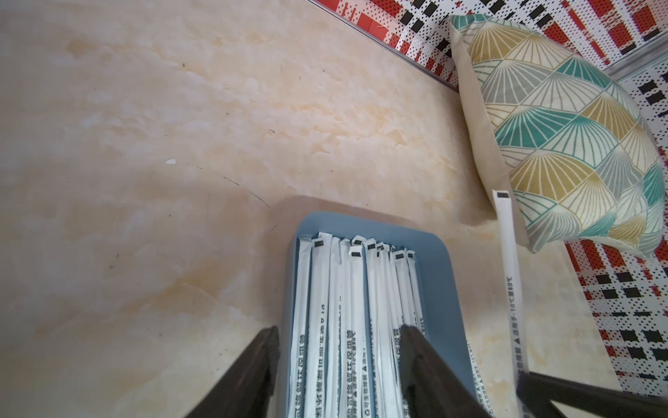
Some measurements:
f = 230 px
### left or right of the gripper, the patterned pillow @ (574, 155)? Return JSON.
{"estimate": "right"}

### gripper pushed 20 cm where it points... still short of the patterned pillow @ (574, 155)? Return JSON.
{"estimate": true}

